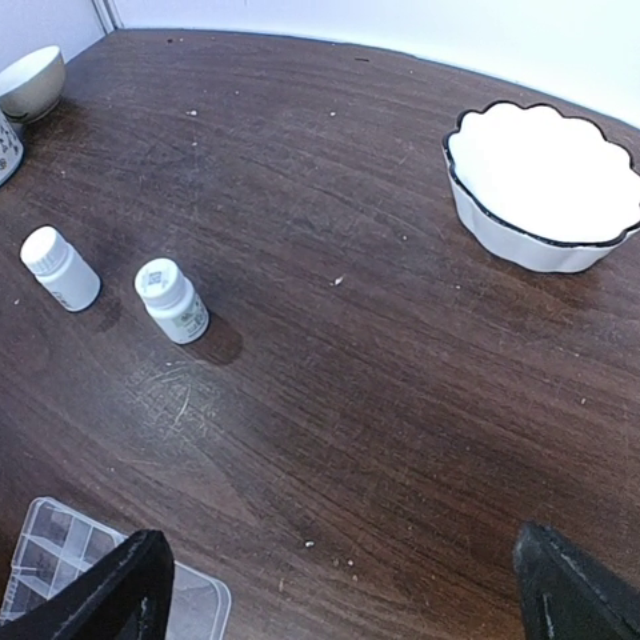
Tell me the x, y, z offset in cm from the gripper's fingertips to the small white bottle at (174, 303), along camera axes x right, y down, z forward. (-8.8, -6.2, 13.9)
